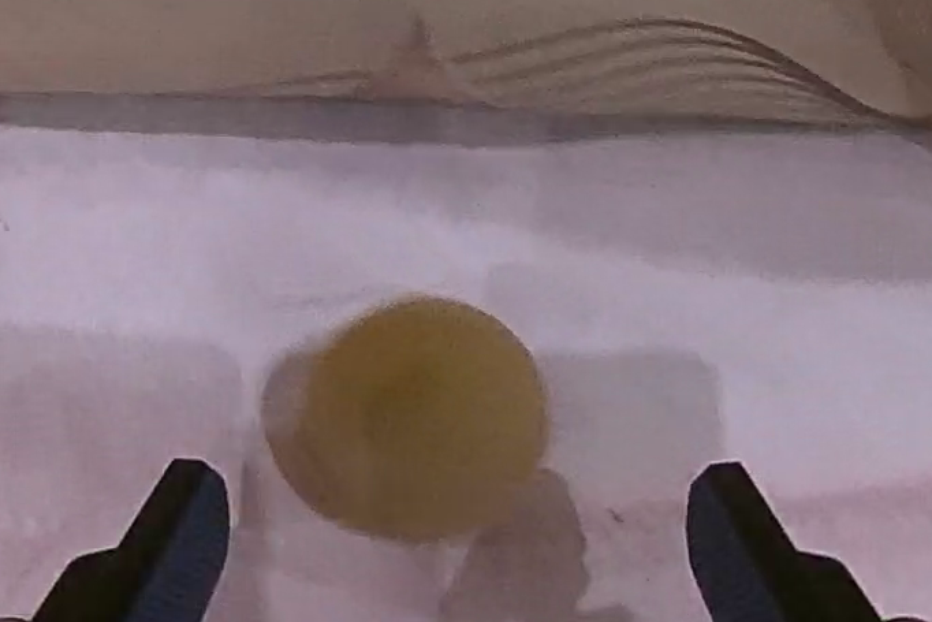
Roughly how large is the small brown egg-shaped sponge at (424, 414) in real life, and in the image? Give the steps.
Physical size ≈ 4.6 cm
Endpoints: (372, 534), (471, 306)
Size in pixels = √((471 - 372)² + (534 - 306)²) = 249 px
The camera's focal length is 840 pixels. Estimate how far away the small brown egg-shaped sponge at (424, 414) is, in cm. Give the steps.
Distance = focal length × physical size / size in pixels = 840 × 4.6 / 249 = 15.5 cm
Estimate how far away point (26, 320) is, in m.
0.147
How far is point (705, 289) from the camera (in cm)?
16.5
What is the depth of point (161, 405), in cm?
14.5
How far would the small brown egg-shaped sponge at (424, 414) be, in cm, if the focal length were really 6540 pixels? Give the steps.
Distance = focal length × physical size / size in pixels = 6540 × 4.6 / 249 = 120.8 cm
